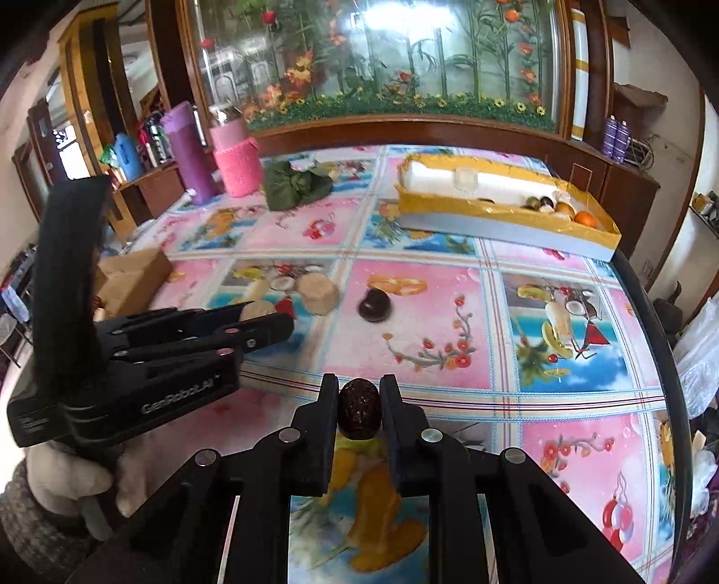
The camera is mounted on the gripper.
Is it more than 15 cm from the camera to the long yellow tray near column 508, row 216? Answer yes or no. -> yes
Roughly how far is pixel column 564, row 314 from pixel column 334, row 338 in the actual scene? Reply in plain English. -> The direct distance between pixel column 564, row 314 and pixel column 334, row 338 works out to 20.9 cm.
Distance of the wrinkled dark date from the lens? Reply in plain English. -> The camera is separated from the wrinkled dark date by 10.9 cm.
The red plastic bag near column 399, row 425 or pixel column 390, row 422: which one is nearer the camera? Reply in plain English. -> I can't spot any red plastic bag.
